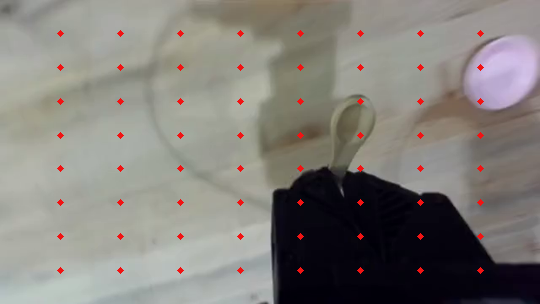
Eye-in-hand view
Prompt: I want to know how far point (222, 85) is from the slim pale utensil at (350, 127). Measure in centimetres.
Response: They're about 21 cm apart.

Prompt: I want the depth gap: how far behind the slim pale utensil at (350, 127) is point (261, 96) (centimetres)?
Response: Approximately 17 cm.

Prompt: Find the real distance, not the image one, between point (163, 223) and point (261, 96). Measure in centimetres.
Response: Around 21 cm.

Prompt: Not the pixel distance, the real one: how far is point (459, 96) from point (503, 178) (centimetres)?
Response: Just about 13 cm.

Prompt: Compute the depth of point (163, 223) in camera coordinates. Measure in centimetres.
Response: Around 41 cm.

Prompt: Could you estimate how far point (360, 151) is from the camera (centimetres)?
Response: Somewhere near 38 cm.

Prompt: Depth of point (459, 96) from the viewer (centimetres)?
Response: It's roughly 37 cm from the lens.

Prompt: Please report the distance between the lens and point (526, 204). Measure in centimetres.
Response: Close to 41 cm.

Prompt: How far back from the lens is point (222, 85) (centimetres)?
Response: Somewhere near 36 cm.

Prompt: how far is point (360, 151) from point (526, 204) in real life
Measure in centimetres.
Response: They're about 24 cm apart.

